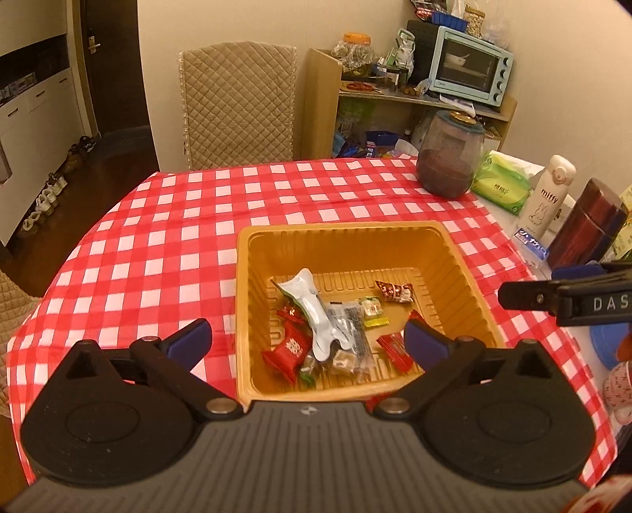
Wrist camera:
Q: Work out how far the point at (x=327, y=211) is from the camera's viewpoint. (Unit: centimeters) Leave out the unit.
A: 47.6
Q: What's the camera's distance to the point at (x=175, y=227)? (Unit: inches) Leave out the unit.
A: 16.9
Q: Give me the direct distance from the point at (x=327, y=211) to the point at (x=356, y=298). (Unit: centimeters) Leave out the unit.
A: 16.9
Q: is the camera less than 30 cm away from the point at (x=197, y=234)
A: Nope.
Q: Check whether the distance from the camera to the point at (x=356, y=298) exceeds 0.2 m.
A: Yep.
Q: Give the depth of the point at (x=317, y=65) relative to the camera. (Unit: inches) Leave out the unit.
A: 39.0
